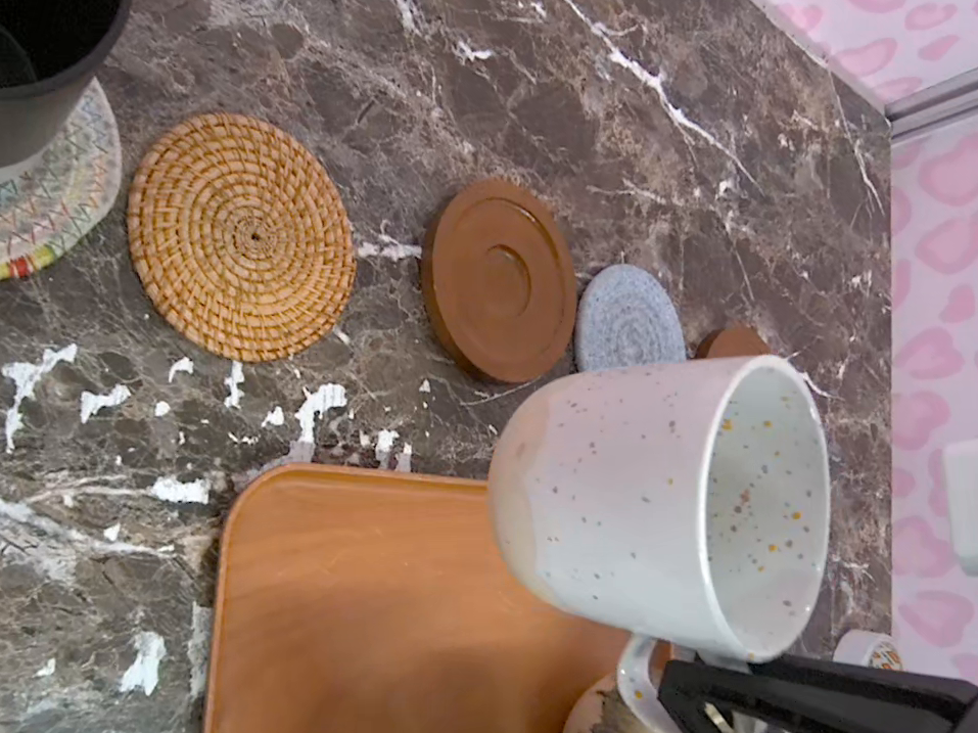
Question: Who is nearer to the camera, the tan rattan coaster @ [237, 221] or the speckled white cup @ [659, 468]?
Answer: speckled white cup

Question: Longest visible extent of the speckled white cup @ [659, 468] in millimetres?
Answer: 118

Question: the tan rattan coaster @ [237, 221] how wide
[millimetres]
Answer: 103

